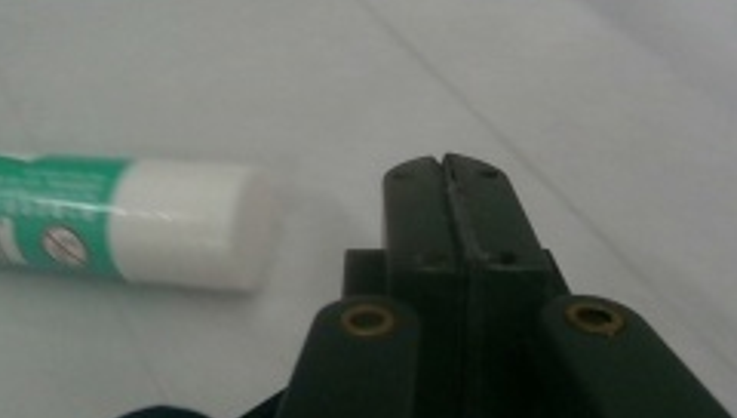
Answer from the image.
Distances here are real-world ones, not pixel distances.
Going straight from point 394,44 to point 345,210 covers 0.048 meters.
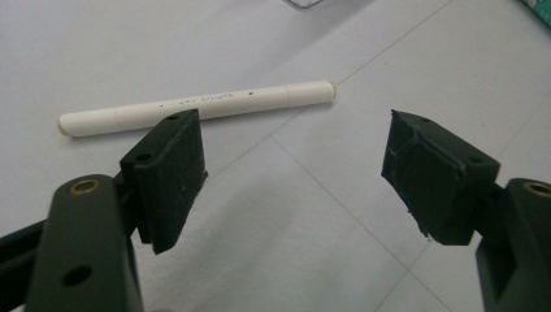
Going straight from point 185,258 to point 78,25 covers 0.175 meters.
